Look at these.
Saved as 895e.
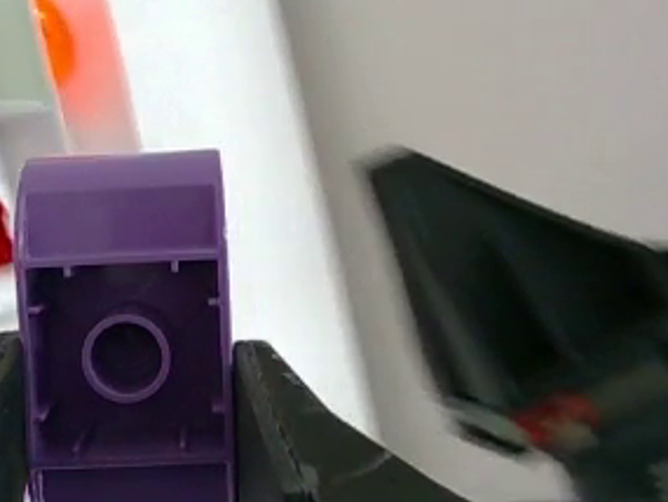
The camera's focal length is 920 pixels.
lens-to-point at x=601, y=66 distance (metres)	0.71
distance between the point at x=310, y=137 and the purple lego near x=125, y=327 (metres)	0.66
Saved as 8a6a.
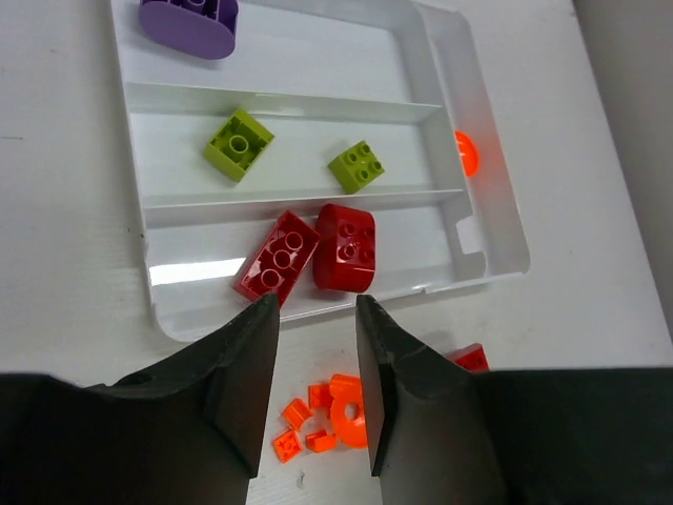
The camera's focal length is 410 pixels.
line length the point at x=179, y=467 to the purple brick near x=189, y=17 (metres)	0.29
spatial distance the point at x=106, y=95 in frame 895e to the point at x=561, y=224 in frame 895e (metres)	0.25
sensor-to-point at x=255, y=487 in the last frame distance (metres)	0.26
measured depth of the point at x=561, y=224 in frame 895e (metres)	0.28
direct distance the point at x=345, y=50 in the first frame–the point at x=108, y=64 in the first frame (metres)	0.36
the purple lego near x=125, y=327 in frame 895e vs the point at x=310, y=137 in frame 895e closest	purple lego near x=125, y=327 in frame 895e
